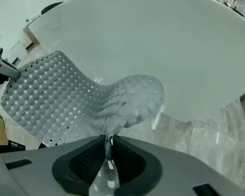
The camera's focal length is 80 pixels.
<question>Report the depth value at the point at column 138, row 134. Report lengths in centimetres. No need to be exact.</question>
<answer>Somewhere near 51 centimetres.</answer>
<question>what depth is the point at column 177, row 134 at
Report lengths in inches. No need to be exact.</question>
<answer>20 inches from the camera.</answer>
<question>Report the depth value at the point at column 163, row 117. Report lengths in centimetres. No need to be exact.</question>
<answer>Its depth is about 55 centimetres.</answer>
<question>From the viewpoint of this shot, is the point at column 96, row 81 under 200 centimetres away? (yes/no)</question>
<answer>Yes</answer>
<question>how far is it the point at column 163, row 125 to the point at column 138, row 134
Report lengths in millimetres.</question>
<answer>I'd say 179 millimetres.</answer>
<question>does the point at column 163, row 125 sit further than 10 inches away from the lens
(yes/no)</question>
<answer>Yes</answer>
